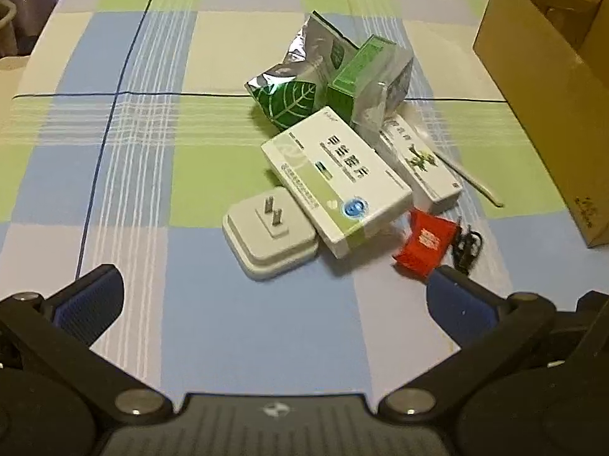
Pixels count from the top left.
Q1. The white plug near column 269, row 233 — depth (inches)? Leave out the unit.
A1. 13.4

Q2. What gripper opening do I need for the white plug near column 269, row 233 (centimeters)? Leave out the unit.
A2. 6.0

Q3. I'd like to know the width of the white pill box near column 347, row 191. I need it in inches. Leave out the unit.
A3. 2.8

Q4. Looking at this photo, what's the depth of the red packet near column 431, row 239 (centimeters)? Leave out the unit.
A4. 36.0

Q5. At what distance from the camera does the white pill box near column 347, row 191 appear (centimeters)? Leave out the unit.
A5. 33.7

